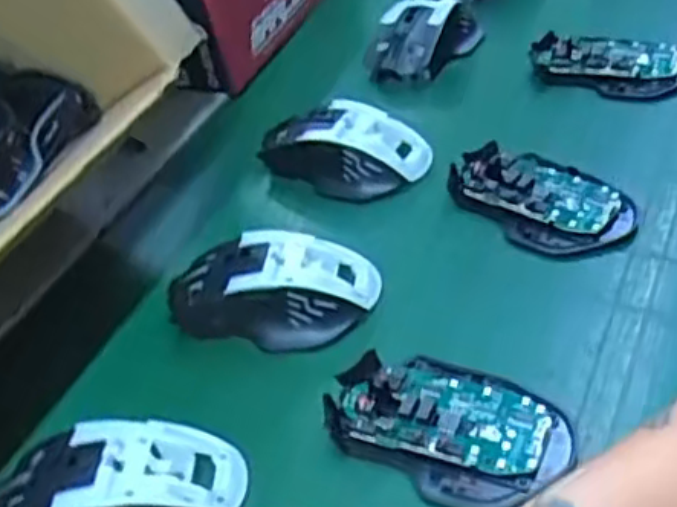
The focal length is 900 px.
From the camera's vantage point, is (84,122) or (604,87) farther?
(604,87)

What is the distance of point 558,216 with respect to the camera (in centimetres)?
51.8

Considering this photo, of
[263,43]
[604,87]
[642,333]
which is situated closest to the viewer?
[642,333]

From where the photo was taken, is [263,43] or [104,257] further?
[263,43]

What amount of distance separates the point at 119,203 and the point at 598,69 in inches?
13.67

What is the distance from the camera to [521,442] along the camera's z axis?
404 millimetres

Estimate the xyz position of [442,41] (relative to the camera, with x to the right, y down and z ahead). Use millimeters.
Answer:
(79, -161, 678)

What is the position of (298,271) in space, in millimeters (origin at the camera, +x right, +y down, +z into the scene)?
(-21, 9, 485)

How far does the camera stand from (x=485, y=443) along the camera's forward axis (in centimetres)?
40.8

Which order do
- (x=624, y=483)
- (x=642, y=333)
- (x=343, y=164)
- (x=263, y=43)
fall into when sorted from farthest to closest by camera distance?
(x=263, y=43), (x=343, y=164), (x=642, y=333), (x=624, y=483)

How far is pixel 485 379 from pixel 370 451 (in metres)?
0.07

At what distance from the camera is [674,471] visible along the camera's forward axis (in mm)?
287

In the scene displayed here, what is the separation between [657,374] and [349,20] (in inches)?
19.84

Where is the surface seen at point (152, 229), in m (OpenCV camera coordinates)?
(-0.125, -0.016, 0.612)

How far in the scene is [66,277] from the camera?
0.61m

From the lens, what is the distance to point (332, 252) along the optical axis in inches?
20.07

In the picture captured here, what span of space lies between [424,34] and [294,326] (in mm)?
286

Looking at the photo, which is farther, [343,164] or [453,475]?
[343,164]

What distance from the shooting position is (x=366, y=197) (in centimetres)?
57.1

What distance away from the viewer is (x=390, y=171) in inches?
22.27

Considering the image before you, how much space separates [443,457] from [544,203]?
7.36 inches

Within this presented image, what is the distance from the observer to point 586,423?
415 mm

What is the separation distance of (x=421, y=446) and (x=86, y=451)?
0.499 ft
